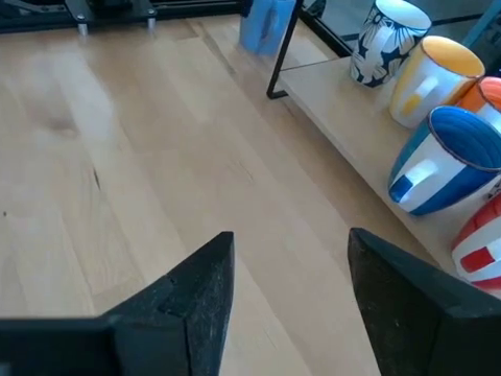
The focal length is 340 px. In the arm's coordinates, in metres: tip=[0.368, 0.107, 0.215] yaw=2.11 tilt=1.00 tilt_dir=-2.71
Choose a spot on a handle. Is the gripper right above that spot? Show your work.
Handle: at (424, 170)
Where the gripper would land: (226, 366)
Gap right in the picture ~ 0.165 m
Gap up in the picture ~ 0.154 m
Picture right, in the arm's axes = (cos(yaw), sin(yaw)) = (cos(2.11), sin(2.11)) = (-0.513, 0.858)
Picture up, in the arm's axes = (-sin(yaw), cos(yaw)) = (-0.858, -0.513)
Move = gap right * picture right + gap up * picture up = 0.165 * (-0.513, 0.858) + 0.154 * (-0.858, -0.513) = (-0.217, 0.063) m
Target = tip + move = (0.368, 0.107) + (-0.217, 0.063) = (0.151, 0.170) m
Distance to move = sqrt((-0.217)**2 + 0.063**2) = 0.226 m
Lined up (within 0.02 m)? 0.226 >= 0.02, so no
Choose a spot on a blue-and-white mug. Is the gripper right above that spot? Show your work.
Blue-and-white mug: at (454, 156)
Where the gripper would land: (226, 366)
Gap right in the picture ~ 0.183 m
Gap up in the picture ~ 0.156 m
Picture right, in the arm's axes = (cos(yaw), sin(yaw)) = (cos(2.11), sin(2.11)) = (-0.513, 0.858)
Picture up, in the arm's axes = (-sin(yaw), cos(yaw)) = (-0.858, -0.513)
Move = gap right * picture right + gap up * picture up = 0.183 * (-0.513, 0.858) + 0.156 * (-0.858, -0.513) = (-0.228, 0.077) m
Target = tip + move = (0.368, 0.107) + (-0.228, 0.077) = (0.140, 0.184) m
Distance to move = sqrt((-0.228)**2 + 0.077**2) = 0.241 m
Lined up (within 0.02 m)? 0.241 >= 0.02, so no
